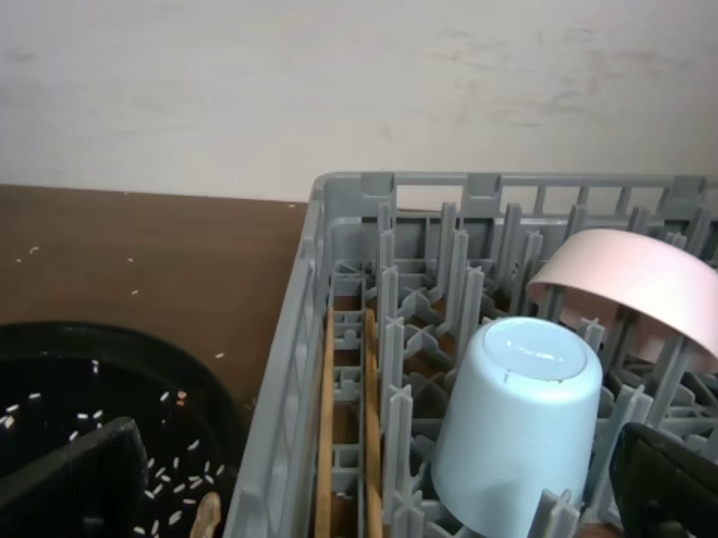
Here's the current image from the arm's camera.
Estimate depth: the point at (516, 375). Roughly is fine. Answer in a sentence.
That's 198 mm.
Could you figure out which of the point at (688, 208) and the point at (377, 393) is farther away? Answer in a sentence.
It's the point at (688, 208).
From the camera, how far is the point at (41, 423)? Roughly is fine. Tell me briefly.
319 mm.
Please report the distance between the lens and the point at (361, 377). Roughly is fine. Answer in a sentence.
Its depth is about 337 mm.
